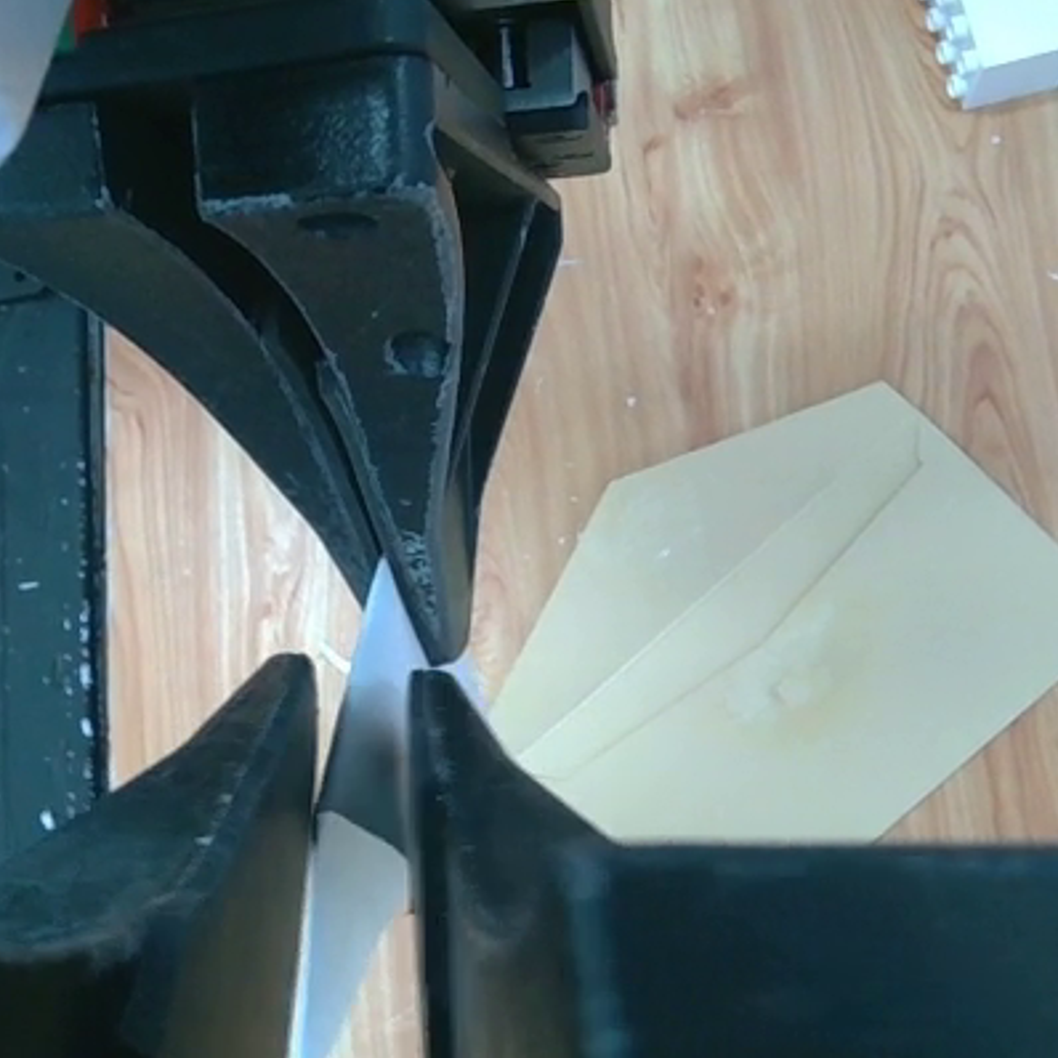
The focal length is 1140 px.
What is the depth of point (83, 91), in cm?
10.3
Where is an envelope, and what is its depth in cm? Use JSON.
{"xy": [817, 612], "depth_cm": 44.7}
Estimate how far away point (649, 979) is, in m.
0.032
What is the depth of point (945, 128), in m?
0.473
